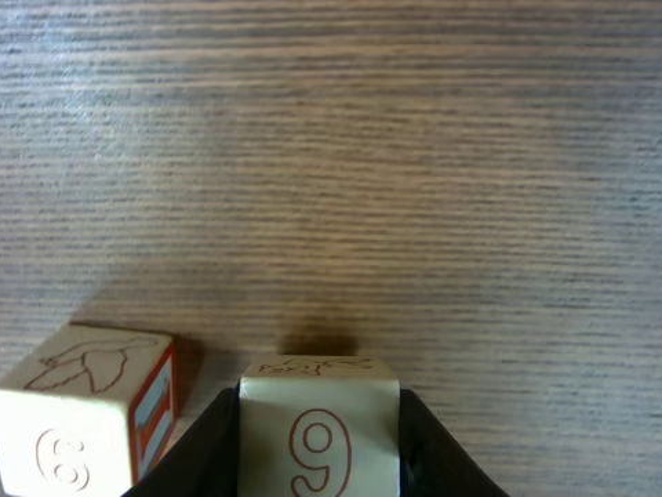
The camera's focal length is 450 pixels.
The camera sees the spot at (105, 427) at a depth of 9.1 centimeters.
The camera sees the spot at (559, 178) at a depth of 10.3 centimeters.
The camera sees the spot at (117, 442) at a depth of 9.2 centimeters.
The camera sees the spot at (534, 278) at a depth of 11.1 centimeters.
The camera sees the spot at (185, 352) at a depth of 11.9 centimeters.
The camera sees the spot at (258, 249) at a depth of 10.9 centimeters.
